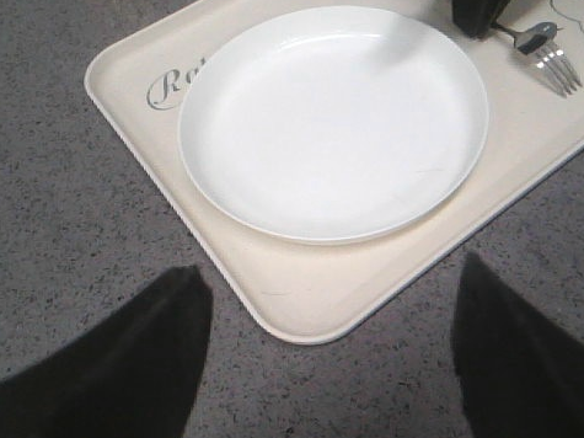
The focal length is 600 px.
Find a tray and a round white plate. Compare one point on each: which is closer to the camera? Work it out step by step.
Tray: pixel (307, 293), depth ≈ 31.2 cm
Round white plate: pixel (335, 121), depth ≈ 37.7 cm
Depths: 31.2 < 37.7
Closer: tray
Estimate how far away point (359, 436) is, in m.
0.270
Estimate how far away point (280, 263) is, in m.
0.323
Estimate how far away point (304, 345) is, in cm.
29.5
